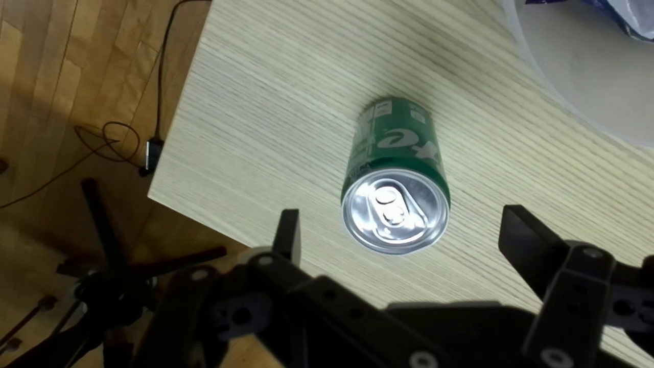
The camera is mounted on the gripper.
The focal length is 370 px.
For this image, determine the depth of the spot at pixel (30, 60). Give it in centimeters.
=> ~108.4cm.
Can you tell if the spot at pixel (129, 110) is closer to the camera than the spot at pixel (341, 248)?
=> No.
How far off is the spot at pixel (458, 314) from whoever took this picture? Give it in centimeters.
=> ~9.1cm.
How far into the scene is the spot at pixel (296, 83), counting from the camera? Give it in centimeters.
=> ~26.8cm.
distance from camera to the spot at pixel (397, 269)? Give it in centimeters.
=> ~35.0cm.
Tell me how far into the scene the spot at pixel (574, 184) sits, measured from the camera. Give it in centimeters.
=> ~28.1cm.
